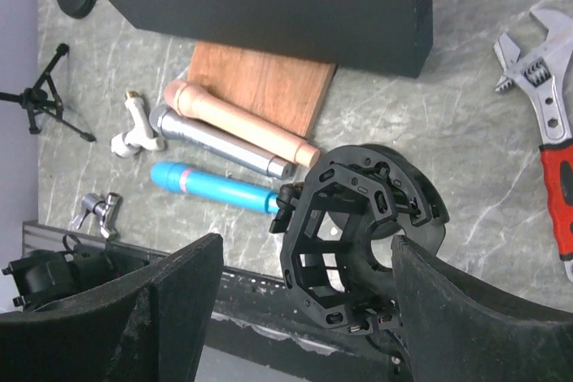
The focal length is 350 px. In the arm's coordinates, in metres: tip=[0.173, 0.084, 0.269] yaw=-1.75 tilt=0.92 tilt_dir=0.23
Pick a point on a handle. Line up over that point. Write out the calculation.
Handle: at (572, 207)
Spot straight below the gripper: (366, 219)
Error right in the picture ≈ 0.129 m
Error up in the picture ≈ -0.001 m
Picture right, in the arm's axes = (cos(yaw), sin(yaw)) = (cos(-1.75), sin(-1.75)) = (-0.178, -0.984)
Picture up, in the arm's axes = (-sin(yaw), cos(yaw)) = (0.984, -0.178)
Move = error right × picture right + error up × picture up = 0.129 × (-0.178, -0.984) + (-0.001) × (0.984, -0.178) = (-0.024, -0.127) m
Target = tip + move = (0.173, 0.084) + (-0.024, -0.127) = (0.149, -0.043) m
Length of the move = √((-0.024)² + (-0.127)²) = 0.129 m
Lined up to begin with (within 0.02 m)? 0.129 ≥ 0.02, so no
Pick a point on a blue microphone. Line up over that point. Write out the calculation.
Blue microphone: at (177, 177)
Spot straight below the gripper: (366, 219)
Error right in the picture ≈ -0.332 m
Error up in the picture ≈ 0.025 m
Picture right, in the arm's axes = (cos(yaw), sin(yaw)) = (cos(-1.75), sin(-1.75)) = (-0.178, -0.984)
Picture up, in the arm's axes = (-sin(yaw), cos(yaw)) = (0.984, -0.178)
Move = error right × picture right + error up × picture up = -0.332 × (-0.178, -0.984) + 0.025 × (0.984, -0.178) = (0.084, 0.322) m
Target = tip + move = (0.173, 0.084) + (0.084, 0.322) = (0.257, 0.406) m
Length of the move = √(0.084² + 0.322²) = 0.333 m
Lined up to begin with (within 0.02 m)? 0.333 ≥ 0.02, so no
